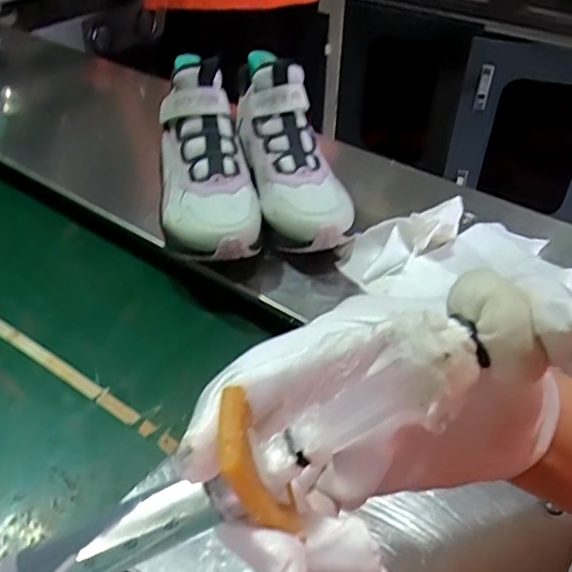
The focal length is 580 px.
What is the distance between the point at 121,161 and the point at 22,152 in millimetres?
201

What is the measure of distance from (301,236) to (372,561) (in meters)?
0.373

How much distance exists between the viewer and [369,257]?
546mm

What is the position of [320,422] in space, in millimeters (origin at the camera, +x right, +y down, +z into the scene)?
(9, 37, 157)

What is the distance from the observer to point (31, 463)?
414 millimetres

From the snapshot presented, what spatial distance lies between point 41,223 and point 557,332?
64.3 centimetres

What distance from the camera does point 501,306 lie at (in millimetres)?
147

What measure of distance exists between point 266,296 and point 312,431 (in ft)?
1.158

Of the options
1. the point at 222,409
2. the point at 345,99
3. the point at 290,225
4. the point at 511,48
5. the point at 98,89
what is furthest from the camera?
the point at 345,99

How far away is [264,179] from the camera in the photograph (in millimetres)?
537

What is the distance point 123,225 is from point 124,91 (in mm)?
636

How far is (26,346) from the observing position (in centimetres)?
50.4

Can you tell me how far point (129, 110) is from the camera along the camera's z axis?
1.141 meters

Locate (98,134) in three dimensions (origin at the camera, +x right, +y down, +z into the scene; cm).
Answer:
(-38.3, -31.0, 118.6)

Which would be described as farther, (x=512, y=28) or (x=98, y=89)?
(x=512, y=28)

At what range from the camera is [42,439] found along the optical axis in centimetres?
43.1

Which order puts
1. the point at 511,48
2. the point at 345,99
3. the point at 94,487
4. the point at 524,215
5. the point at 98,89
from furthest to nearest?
the point at 345,99 > the point at 511,48 > the point at 98,89 > the point at 524,215 > the point at 94,487

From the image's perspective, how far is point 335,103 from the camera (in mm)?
1922

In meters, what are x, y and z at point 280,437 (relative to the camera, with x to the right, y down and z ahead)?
(-0.001, 0.041, 0.159)

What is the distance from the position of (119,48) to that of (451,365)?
1657mm

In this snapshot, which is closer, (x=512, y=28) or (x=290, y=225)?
(x=290, y=225)

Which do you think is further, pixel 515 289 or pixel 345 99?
pixel 345 99

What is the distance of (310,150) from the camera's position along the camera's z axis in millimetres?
550
